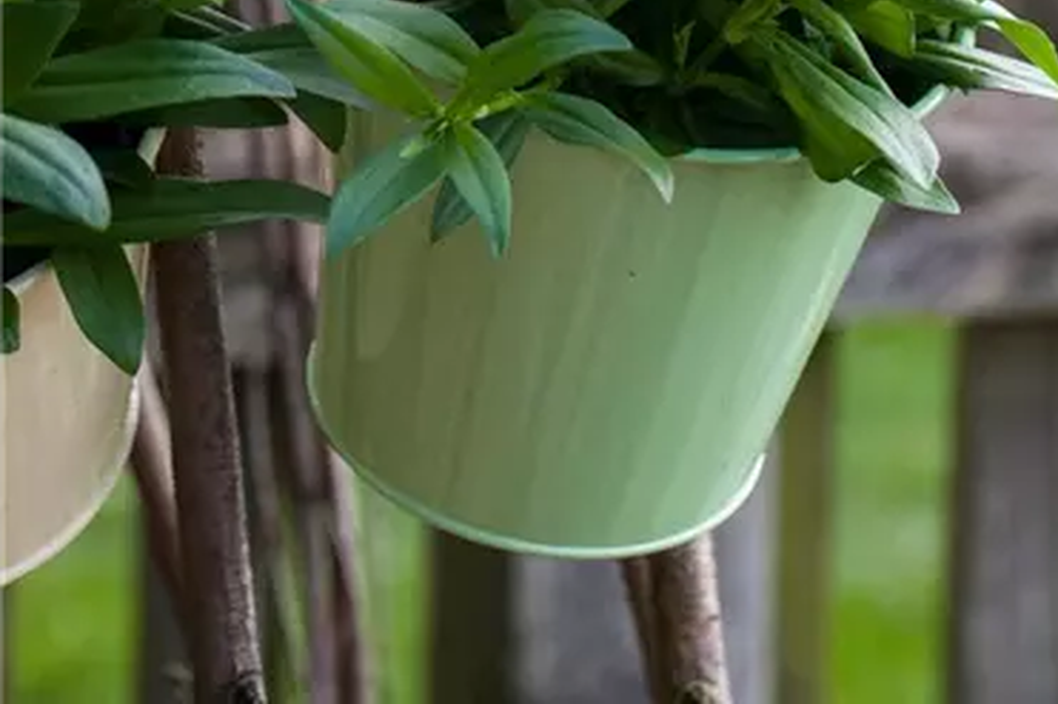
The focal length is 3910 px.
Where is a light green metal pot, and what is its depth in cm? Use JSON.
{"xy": [586, 349], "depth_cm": 85.0}
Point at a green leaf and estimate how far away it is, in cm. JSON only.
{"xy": [144, 81], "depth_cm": 79.6}
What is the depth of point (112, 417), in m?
0.86
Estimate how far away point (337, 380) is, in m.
0.89
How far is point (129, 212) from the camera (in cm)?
82.2
